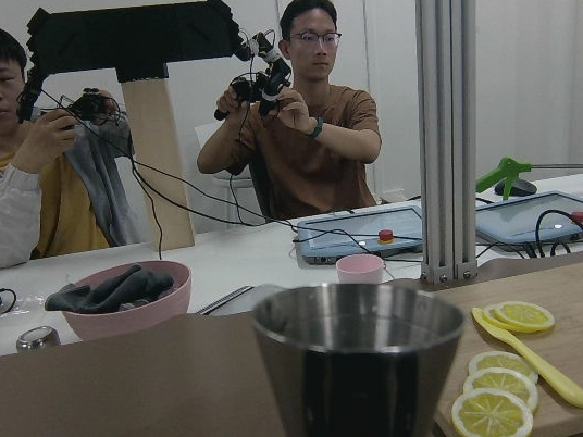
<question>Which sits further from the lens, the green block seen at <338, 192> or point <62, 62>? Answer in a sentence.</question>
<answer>I can't tell, because I don't see any green block.</answer>
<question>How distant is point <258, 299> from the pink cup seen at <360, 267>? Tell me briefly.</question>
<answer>17.4 centimetres or so.</answer>
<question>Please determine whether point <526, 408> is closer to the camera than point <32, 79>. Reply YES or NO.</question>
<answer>YES</answer>
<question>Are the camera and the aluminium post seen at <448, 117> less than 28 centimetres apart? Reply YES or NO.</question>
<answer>NO</answer>
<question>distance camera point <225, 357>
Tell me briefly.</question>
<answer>54.7 centimetres, roughly.</answer>
